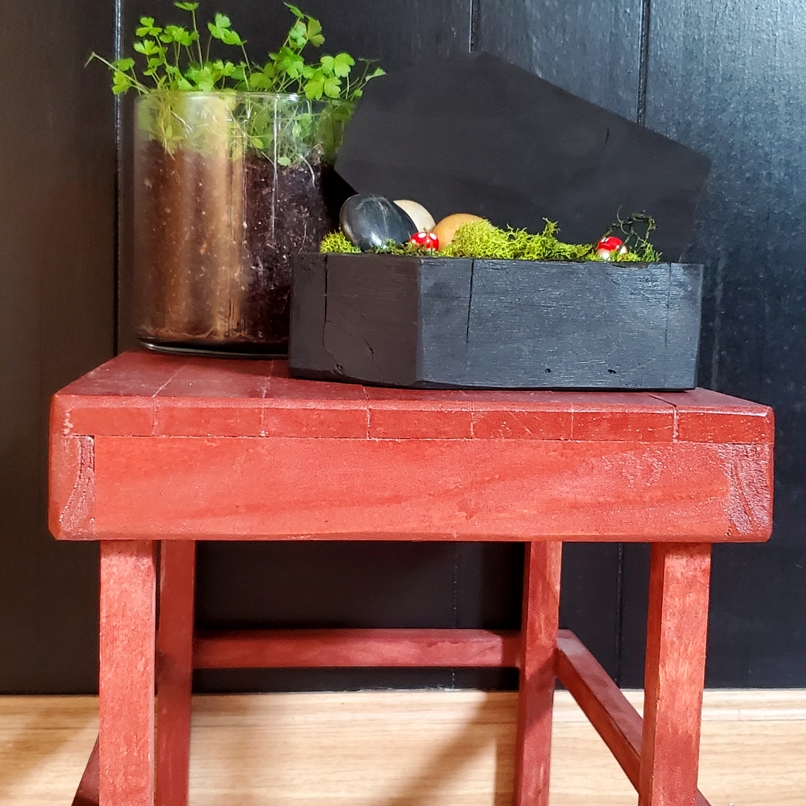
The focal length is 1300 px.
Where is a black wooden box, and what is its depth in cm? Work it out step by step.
Location: (495, 322)
Endpoints: (292, 318), (698, 328)
Apparent size = √((698 - 292)² + (328 - 318)²) = 406 px
True size ≈ 18.7 cm
Distance = focal length × true size / apparent size = 1300 × 18.7 / 406 = 59.9 cm
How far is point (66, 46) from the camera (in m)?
0.799
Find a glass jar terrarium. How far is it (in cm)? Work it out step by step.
Location: (228, 213)
Endpoints: (192, 351), (262, 94)
Apparent size = √((262 - 192)² + (351 - 94)²) = 266 px
True size ≈ 14.0 cm
Distance = focal length × true size / apparent size = 1300 × 14.0 / 266 = 68.4 cm
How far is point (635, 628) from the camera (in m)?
0.880
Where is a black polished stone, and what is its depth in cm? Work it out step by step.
Location: (375, 222)
Endpoints: (339, 215), (416, 230)
Apparent size = √((416 - 339)² + (230 - 215)²) = 78 px
True size ≈ 3.8 cm
Distance = focal length × true size / apparent size = 1300 × 3.8 / 78 = 63.3 cm
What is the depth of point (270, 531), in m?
0.555
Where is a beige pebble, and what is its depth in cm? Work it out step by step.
Location: (452, 226)
Endpoints: (437, 237), (476, 215)
Apparent size = √((476 - 437)² + (237 - 215)²) = 45 px
True size ≈ 2.3 cm
Distance = focal length × true size / apparent size = 1300 × 2.3 / 45 = 66.4 cm
